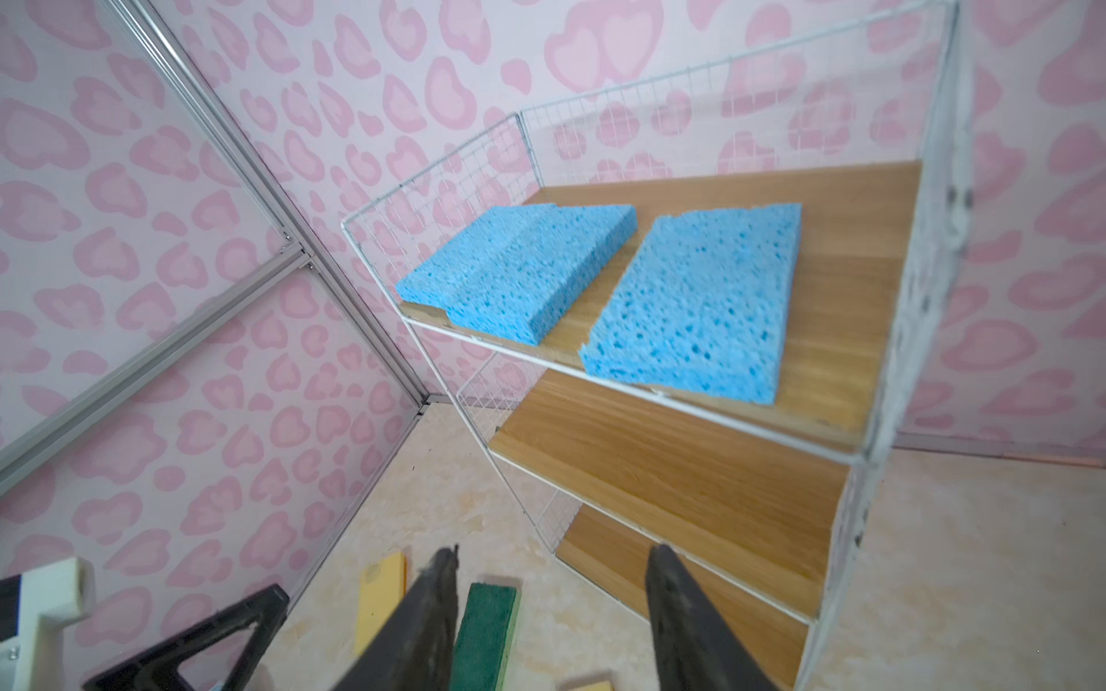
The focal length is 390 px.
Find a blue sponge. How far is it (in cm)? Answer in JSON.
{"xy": [689, 329], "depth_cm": 15.9}
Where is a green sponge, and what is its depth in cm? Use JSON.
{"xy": [485, 634], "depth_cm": 49.2}
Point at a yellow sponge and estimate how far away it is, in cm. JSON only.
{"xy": [386, 577], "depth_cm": 59.7}
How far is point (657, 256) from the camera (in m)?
0.20
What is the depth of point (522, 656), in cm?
48.0
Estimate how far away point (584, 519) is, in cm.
56.4
